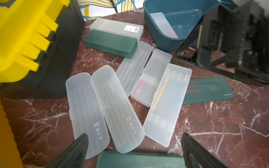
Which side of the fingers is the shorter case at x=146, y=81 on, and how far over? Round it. Right: 4 centimetres.
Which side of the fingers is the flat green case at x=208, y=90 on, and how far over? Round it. Right: 23 centimetres.
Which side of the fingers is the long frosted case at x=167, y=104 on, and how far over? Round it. Right: 9 centimetres.
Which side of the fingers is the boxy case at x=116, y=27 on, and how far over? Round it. Left: 7 centimetres.
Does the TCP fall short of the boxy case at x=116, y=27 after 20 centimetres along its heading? Yes.
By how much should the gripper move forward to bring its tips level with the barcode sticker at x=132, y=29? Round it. 35 centimetres.
